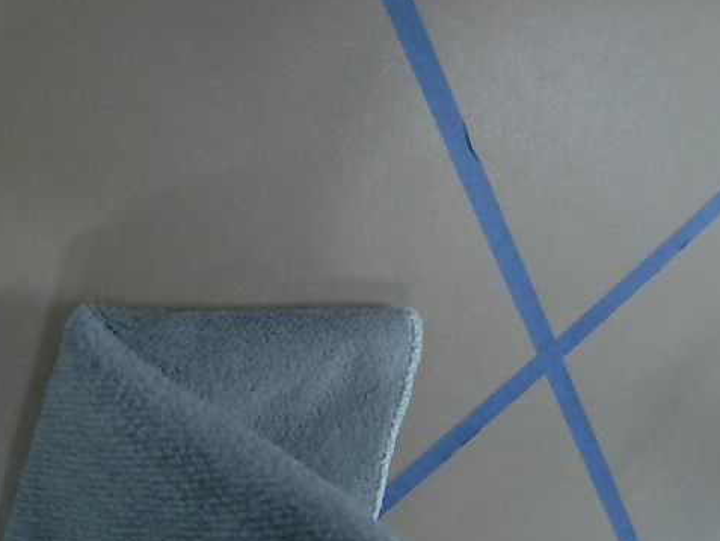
<question>Give me the depth of pixel (344, 61).</question>
<answer>22.3cm.</answer>
<question>What's the z-distance of pixel (411, 266) from the camera?</question>
<answer>25.1cm.</answer>
<question>Pixel (678, 534) or pixel (453, 333), farther from camera?</question>
<answer>Pixel (678, 534).</answer>
<question>What distance separates pixel (510, 151) from the camera?</question>
<answer>26.0cm.</answer>
